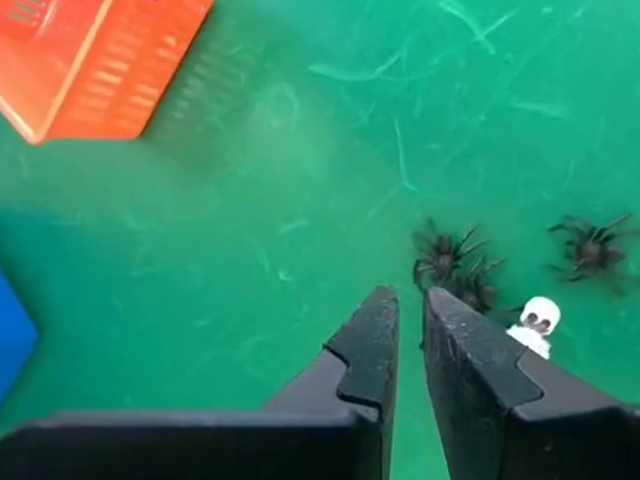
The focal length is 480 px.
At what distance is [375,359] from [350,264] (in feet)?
0.45

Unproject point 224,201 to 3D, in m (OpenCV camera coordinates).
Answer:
(-0.047, -0.019, 0.245)

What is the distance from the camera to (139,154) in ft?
0.91

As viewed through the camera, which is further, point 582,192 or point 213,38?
point 213,38

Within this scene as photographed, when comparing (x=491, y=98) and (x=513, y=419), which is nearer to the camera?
(x=513, y=419)

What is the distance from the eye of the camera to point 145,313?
0.27m

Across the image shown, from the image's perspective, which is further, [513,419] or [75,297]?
[75,297]

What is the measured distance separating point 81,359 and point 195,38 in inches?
7.64

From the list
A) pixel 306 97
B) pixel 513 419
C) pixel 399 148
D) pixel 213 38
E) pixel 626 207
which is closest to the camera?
pixel 513 419

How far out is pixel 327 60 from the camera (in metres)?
0.22

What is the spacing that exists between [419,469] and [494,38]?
0.17 m

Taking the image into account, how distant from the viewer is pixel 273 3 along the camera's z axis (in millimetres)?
236

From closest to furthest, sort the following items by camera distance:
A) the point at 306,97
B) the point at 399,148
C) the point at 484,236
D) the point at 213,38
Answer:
the point at 484,236
the point at 399,148
the point at 306,97
the point at 213,38

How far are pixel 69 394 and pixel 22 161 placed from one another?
0.16 metres

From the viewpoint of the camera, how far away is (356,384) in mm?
64

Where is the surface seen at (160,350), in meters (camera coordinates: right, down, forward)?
(-0.083, 0.058, 0.261)

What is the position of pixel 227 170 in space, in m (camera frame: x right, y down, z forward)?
(-0.045, -0.035, 0.245)

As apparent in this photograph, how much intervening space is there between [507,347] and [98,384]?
269 mm

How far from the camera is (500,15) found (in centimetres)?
17.9

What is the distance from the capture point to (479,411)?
67mm

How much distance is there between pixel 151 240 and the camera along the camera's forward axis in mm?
269

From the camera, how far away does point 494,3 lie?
0.592ft

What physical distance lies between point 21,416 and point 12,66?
0.692ft
